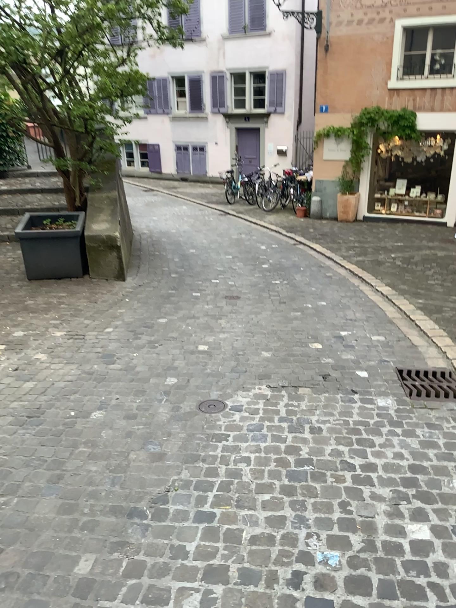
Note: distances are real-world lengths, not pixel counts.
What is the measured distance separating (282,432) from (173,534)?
0.92m

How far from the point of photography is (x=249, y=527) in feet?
6.71

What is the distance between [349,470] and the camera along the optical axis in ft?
7.85

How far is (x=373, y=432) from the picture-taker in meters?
2.71

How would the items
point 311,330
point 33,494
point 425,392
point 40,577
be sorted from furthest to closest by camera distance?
point 311,330, point 425,392, point 33,494, point 40,577

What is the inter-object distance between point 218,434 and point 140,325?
2.00m

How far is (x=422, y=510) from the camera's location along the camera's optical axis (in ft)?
6.95

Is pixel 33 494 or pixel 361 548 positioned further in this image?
pixel 33 494

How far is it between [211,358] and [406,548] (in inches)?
82.5

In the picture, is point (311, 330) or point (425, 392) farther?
point (311, 330)

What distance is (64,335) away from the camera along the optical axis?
4.30 m

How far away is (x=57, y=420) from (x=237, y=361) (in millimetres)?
1369

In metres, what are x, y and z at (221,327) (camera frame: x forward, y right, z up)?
(4.47, -0.05, -0.27)

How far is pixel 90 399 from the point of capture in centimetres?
317

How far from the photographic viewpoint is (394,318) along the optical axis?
468 centimetres

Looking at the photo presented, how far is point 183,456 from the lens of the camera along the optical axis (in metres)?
2.55

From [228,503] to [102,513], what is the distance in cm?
54

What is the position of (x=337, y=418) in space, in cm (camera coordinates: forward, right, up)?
(288, 63, -69)

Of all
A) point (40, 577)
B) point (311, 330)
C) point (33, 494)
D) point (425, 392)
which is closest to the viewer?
point (40, 577)

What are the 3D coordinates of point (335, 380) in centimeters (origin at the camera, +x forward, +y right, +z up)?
(339, 73, -56)

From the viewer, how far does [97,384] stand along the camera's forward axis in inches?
132

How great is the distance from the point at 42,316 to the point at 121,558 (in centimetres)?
330

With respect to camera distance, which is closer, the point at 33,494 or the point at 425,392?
the point at 33,494
